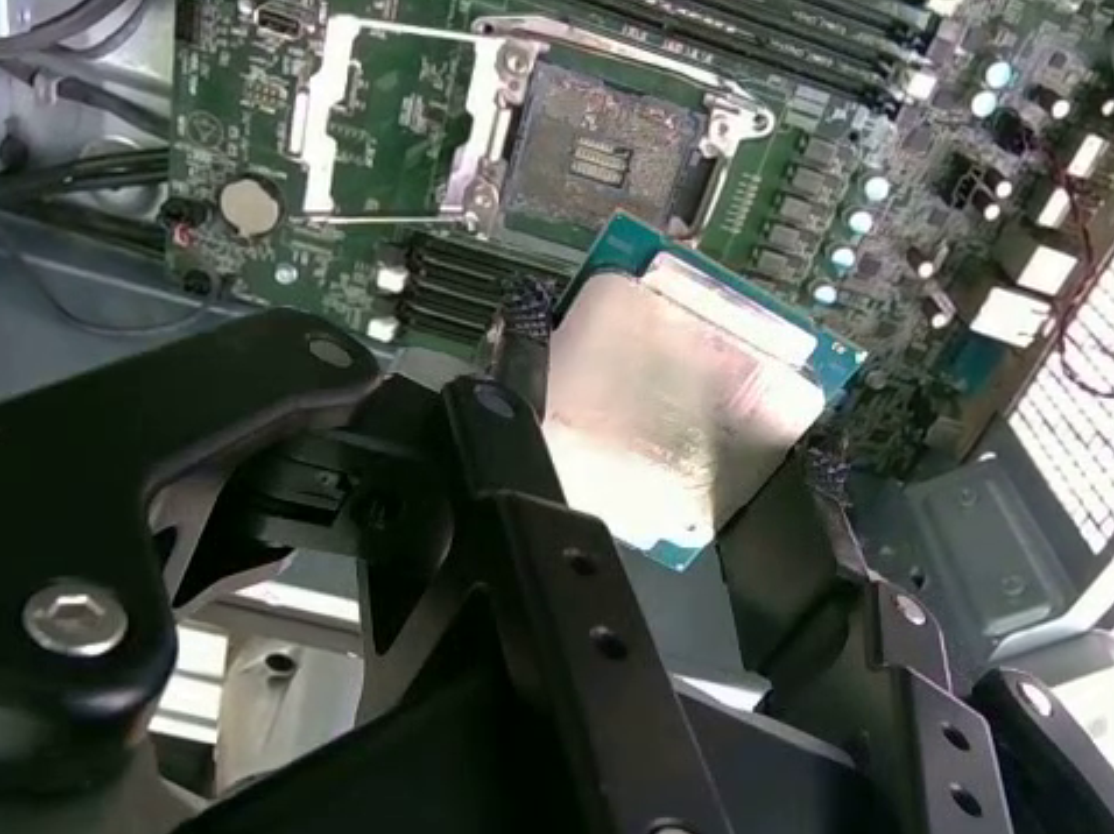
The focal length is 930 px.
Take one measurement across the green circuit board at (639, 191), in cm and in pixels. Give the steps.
Actual span ≈ 27.0 cm
Opposite edges: (173, 191), (947, 191)
Apparent span = 947 − 173 = 774 px
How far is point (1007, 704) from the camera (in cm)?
10.8
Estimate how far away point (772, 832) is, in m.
0.077
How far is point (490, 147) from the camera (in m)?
0.306
